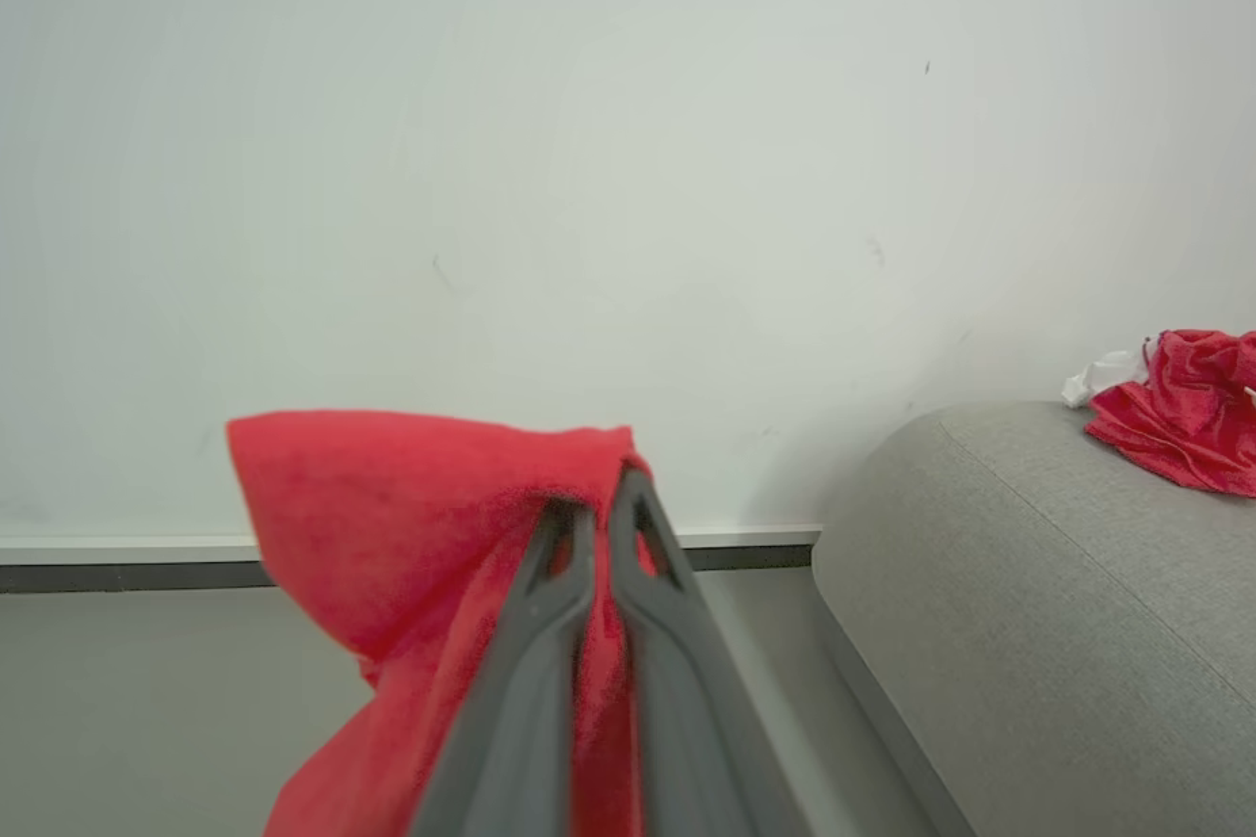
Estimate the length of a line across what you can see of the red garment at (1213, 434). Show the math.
Real size ~ 12.2 cm
Edge pixels: (1206, 489), (1228, 335)
Size in pixels = sqrt((1228 - 1206)**2 + (489 - 335)**2) = 156 px
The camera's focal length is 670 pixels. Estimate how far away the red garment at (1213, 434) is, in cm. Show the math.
Distance from the camera = focal length * real size / size in pixels = 670 * 12.2 / 156 = 52.4 cm
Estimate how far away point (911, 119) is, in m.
0.605
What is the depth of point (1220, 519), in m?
0.479
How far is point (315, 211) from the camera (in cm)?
54.1
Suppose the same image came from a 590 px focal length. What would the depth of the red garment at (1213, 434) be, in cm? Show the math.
Distance from the camera = focal length * real size / size in pixels = 590 * 12.2 / 156 = 46.1 cm
